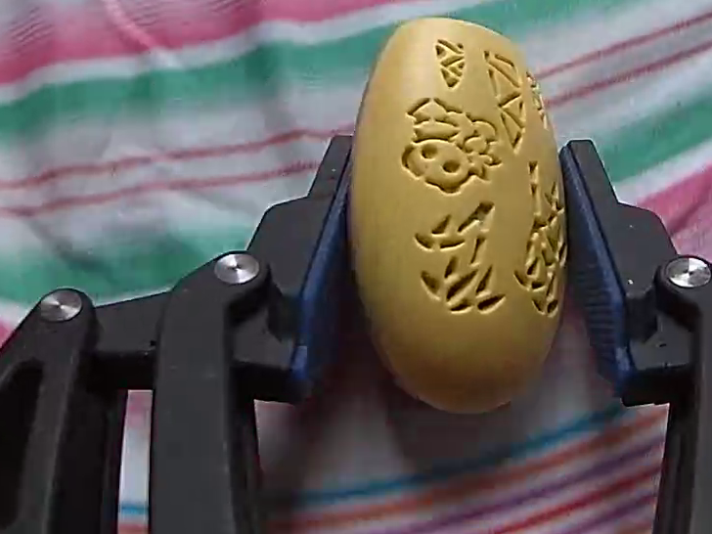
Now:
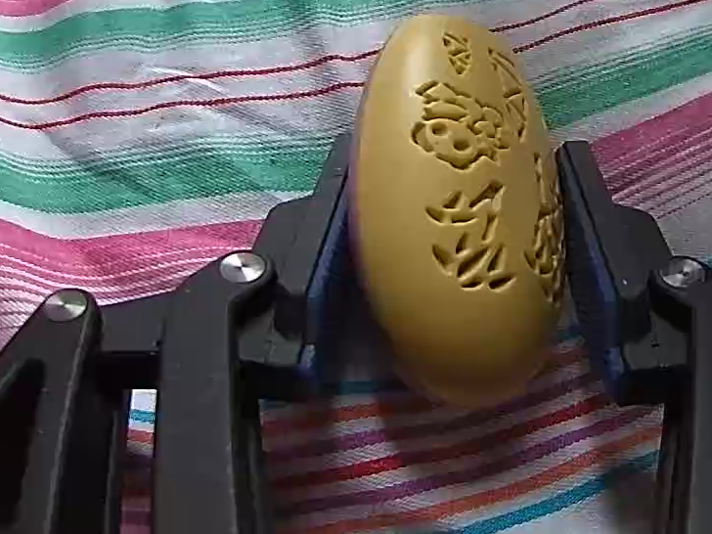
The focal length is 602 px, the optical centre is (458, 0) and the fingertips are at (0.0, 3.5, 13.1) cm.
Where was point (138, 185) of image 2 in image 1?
[111, 276]
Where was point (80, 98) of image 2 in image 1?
[53, 182]
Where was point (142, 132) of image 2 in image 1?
[112, 219]
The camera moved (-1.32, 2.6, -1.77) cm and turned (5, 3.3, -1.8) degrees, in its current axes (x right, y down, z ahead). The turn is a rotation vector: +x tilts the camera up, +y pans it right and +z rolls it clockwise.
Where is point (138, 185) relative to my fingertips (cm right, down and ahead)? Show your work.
Same point in image 1: (111, 276)
Lens distortion: too large to triangulate
Estimated depth ≈ 11.1 cm
Right of the camera ≈ -6.8 cm
Down from the camera ≈ 3.9 cm
From the fingertips = (right, down, depth) − fingertips = (-6.8, 3.9, 11.1) − (0.0, 3.5, 13.1) = (-6.8, 0.4, -2.0) cm
Between the fingers? no
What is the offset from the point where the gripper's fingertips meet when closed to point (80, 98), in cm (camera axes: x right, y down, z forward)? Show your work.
Same point in image 1: (53, 182)
Lens distortion: too large to triangulate
Estimated depth ≈ 12.3 cm
Right of the camera ≈ -9.1 cm
Down from the camera ≈ 2.4 cm
From the fingertips = (right, down, depth) − fingertips = (-9.1, 2.4, 12.3) − (0.0, 3.5, 13.1) = (-9.1, -1.1, -0.8) cm
Between the fingers? no
